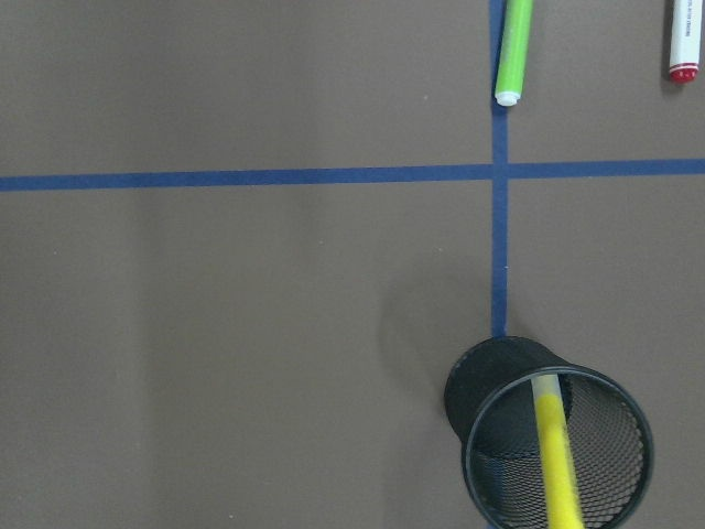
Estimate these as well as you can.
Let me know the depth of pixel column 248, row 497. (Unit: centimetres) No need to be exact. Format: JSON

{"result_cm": 35}

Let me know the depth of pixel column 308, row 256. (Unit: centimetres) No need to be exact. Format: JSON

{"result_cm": 34}

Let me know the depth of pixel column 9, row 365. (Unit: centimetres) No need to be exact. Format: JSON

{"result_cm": 36}

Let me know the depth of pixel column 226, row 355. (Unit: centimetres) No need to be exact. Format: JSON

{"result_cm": 35}

